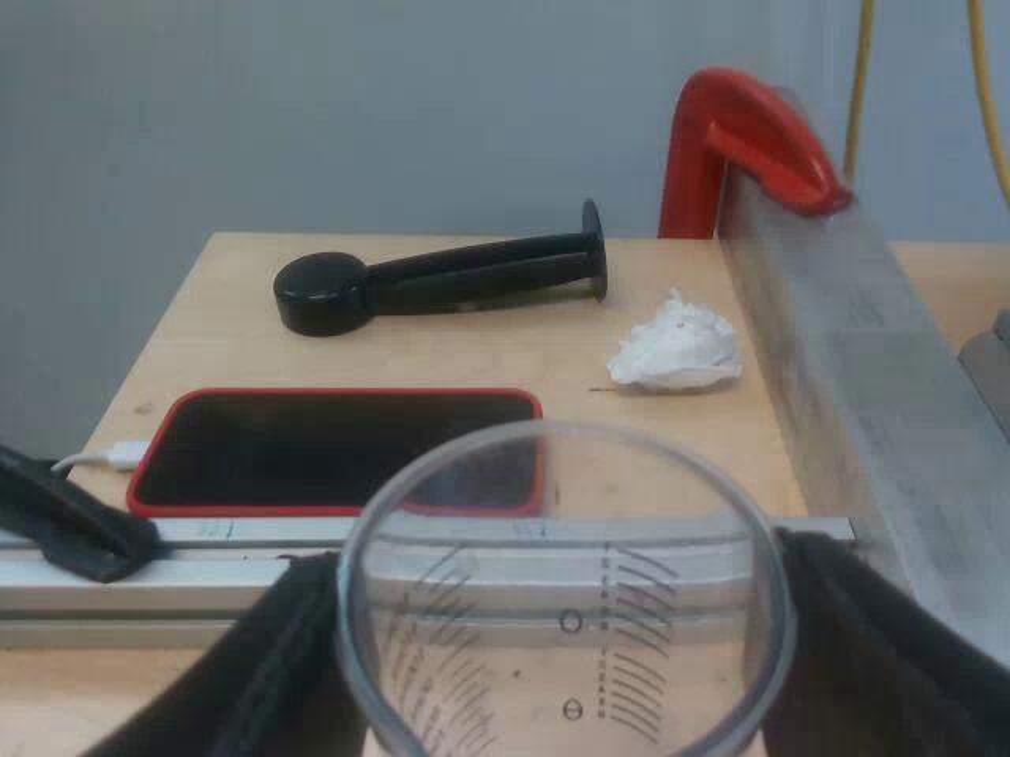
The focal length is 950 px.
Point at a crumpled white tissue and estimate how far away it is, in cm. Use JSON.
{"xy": [679, 344], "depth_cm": 39.0}
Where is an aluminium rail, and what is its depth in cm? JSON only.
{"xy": [205, 554], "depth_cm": 29.8}
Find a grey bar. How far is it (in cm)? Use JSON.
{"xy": [868, 365], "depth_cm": 33.9}
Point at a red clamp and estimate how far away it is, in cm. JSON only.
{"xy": [734, 142], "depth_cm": 46.2}
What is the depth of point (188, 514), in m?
0.327
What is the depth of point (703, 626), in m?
0.137
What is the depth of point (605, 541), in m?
0.143
